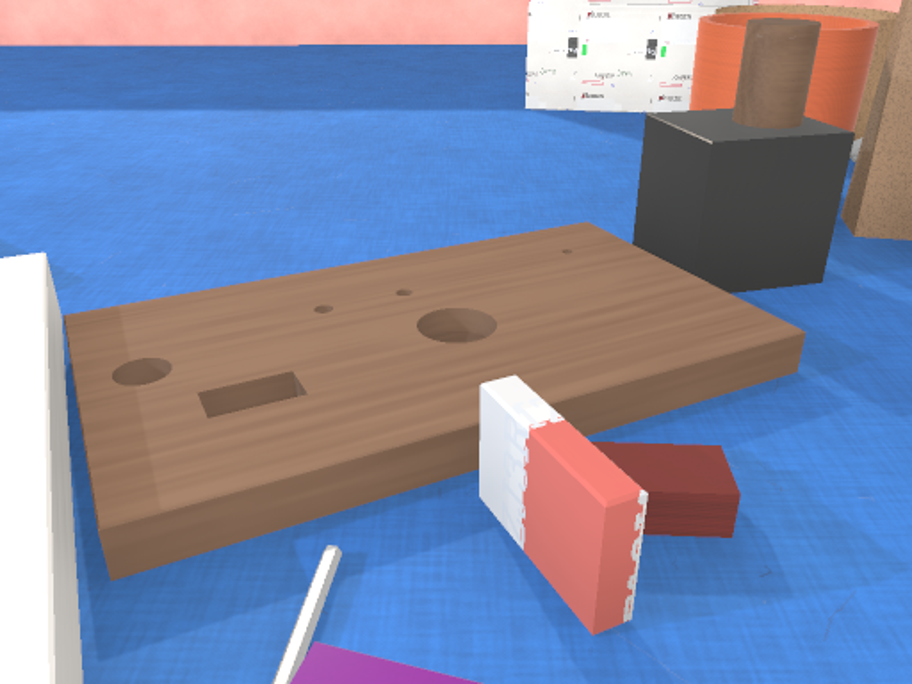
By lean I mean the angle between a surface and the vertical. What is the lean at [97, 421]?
90°
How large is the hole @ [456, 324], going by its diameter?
2.7 cm
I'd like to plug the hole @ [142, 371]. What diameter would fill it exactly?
1.7 cm
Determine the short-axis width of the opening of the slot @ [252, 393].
1.5 cm
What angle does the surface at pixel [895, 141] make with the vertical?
0°
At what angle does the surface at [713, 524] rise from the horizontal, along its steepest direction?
90°
